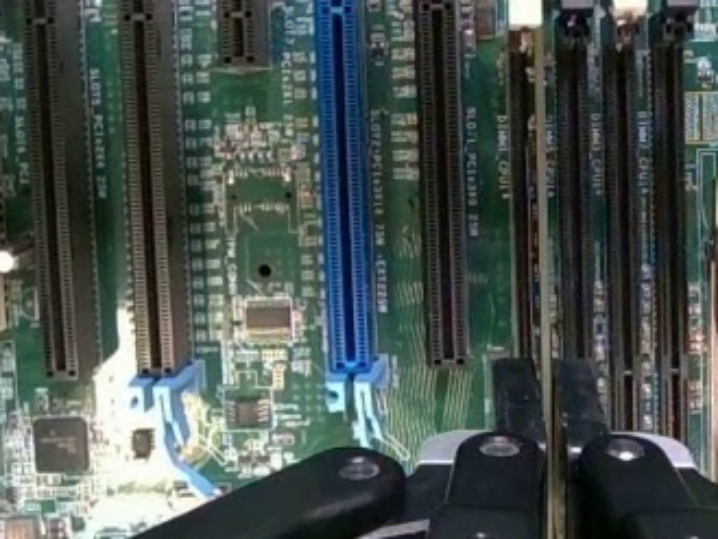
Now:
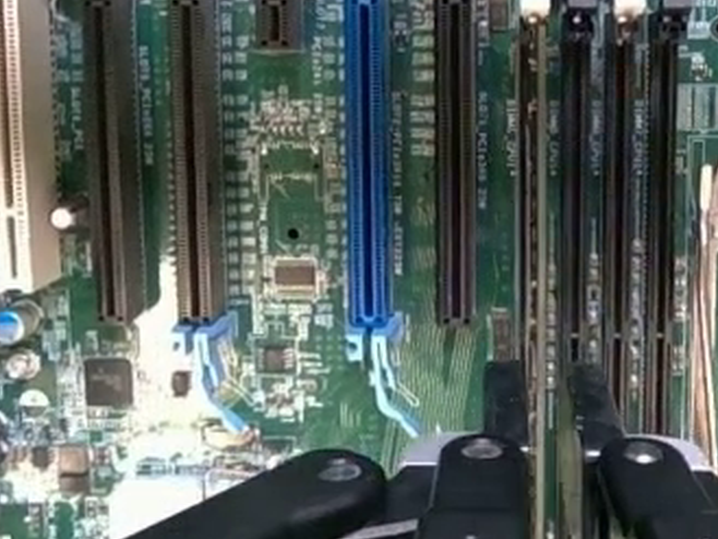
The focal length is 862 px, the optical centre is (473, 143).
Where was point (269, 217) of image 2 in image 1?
[238, 253]
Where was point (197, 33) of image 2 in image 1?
[152, 51]
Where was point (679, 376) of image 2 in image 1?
[698, 414]
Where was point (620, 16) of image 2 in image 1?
[620, 18]
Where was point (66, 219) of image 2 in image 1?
[9, 262]
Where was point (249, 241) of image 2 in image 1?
[217, 280]
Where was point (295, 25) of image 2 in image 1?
[262, 39]
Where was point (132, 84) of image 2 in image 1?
[82, 110]
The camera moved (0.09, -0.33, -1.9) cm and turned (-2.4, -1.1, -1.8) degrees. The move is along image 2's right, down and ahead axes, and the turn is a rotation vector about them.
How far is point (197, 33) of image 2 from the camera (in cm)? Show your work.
Same point in image 1: (152, 51)
Lens distortion: small
Without the rotation = (152, 51) rotated by (2.4, 1.1, 1.8) degrees = (173, 5)
Parallax in y = 5 - 33 = -28 px
Pixels from centre = 5 - 143 = -138 px
Depth = (focal length × move down - pixels from centre × move ahead) / parallax = (862 × (-0.33) - (-138) × (-1.9)) / (-28) = (-284.46 - 262.2) / (-28) = -546.66 / (-28) = 19.5 cm
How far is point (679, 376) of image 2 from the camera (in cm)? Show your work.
Same point in image 1: (698, 414)
Lens distortion: small
Without the rotation = (698, 414) rotated by (2.4, 1.1, 1.8) degrees = (705, 383)
Parallax in x = 705 - 679 = 26 px
Pixels from centre = 705 - 473 = 232 px
Depth = (focal length × move right - pixels from centre × move ahead) / parallax = (862 × 0.09 - 232 × (-1.9)) / 26 = (77.58 - (-440.8)) / 26 = 518.38 / 26 = 19.9 cm
